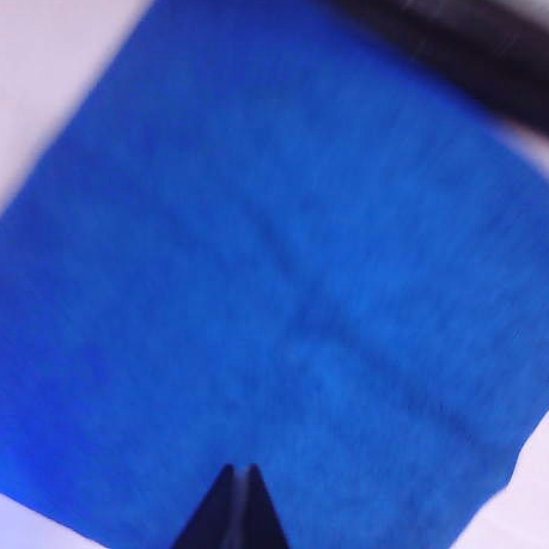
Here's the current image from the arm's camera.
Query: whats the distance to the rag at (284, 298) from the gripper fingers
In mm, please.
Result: 185 mm
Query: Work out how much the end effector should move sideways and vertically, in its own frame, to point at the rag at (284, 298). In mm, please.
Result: 2 mm to the right / 81 mm down
